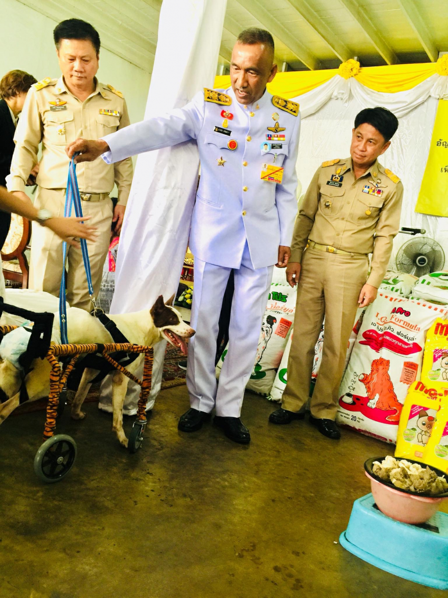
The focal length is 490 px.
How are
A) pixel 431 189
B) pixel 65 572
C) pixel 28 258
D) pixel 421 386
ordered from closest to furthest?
pixel 65 572, pixel 421 386, pixel 431 189, pixel 28 258

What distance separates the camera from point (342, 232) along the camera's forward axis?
2854 millimetres

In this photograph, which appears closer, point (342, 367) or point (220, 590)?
point (220, 590)

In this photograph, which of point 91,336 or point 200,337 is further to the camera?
point 200,337

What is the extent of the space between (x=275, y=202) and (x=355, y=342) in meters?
1.19

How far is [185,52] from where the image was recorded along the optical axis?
233cm

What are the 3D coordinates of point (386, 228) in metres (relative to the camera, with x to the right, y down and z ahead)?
(0.93, -0.41, 2.85)

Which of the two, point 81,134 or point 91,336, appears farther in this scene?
point 81,134

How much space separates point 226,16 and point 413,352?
5.22 m

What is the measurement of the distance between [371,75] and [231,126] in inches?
172

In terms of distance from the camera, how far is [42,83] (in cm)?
237

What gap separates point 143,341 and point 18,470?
2.32 feet

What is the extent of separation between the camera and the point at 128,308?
239 cm

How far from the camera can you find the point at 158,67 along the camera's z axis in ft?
7.79

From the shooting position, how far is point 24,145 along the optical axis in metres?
2.37

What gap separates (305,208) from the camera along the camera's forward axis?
9.87 ft

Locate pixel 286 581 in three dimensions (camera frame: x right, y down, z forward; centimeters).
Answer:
(19, 83, 146)

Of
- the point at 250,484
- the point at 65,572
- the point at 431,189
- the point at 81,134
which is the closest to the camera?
the point at 65,572

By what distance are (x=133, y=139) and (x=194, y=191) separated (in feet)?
1.39

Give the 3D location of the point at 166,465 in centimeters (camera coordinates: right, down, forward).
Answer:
(-23, 69, 204)

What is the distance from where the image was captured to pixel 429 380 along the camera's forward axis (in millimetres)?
2828

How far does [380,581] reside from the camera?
5.09 feet

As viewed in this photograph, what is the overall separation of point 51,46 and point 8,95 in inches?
170
